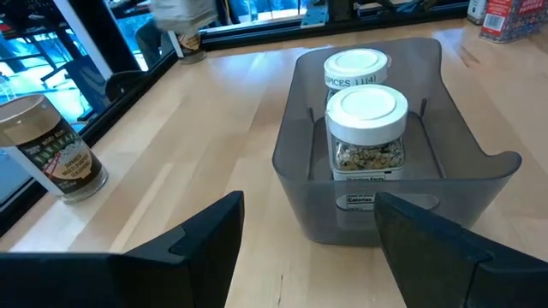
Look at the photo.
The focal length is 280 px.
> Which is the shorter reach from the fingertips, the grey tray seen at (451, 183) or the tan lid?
the grey tray
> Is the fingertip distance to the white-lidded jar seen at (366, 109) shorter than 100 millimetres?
yes
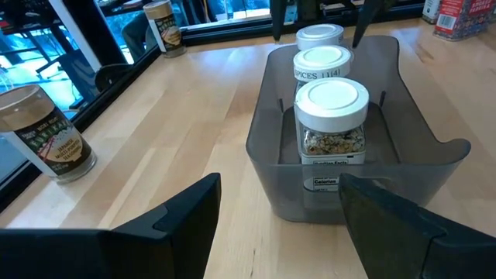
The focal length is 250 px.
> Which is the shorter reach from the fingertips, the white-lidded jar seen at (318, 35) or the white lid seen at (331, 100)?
the white lid
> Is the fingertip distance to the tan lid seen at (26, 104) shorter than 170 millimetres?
no
